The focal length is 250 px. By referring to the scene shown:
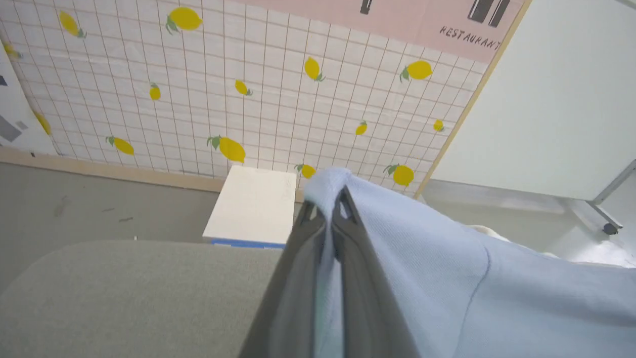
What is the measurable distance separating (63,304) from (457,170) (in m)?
1.281

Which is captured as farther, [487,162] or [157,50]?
[487,162]

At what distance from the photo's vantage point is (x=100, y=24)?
0.547 metres

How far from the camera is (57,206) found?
0.738 meters

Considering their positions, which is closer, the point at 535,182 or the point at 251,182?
the point at 251,182

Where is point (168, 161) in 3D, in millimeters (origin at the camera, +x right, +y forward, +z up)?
(-498, 817, 58)

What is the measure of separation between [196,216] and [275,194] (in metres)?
0.280

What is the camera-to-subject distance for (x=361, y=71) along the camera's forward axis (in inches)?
25.57

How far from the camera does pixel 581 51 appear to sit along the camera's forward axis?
791 millimetres

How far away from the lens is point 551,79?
2.803ft

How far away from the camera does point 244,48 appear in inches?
23.68

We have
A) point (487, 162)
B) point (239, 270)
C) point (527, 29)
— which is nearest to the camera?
point (239, 270)

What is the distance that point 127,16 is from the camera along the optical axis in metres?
0.541

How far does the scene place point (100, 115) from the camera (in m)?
0.698

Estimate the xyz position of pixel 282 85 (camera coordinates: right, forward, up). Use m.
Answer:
(-0.097, 0.666, 0.256)

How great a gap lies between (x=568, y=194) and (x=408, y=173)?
107.4 centimetres

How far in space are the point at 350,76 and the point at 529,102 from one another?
0.775 m
